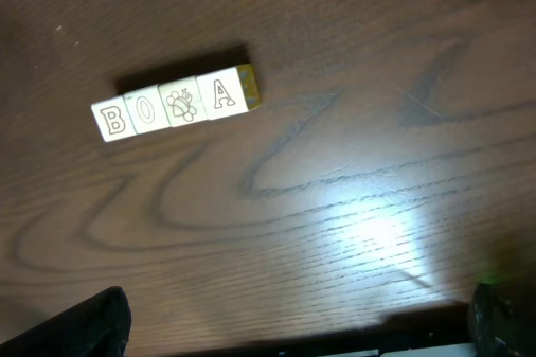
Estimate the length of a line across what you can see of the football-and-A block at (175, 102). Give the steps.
Actual size ≈ 3.0 cm
Endpoints: (171, 82), (181, 125)
Size in the image = √((181 − 171)² + (125 − 82)²) = 44 px
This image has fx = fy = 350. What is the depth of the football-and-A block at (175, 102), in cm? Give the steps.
Depth = focal length × actual size ÷ size in the image = 350 × 3.0 ÷ 44 = 23.9 cm
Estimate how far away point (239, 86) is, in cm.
22.0
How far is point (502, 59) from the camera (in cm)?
20.4
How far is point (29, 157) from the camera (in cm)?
32.6
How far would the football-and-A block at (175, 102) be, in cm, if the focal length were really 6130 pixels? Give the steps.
Depth = focal length × actual size ÷ size in the image = 6130 × 3.0 ÷ 44 = 418.0 cm
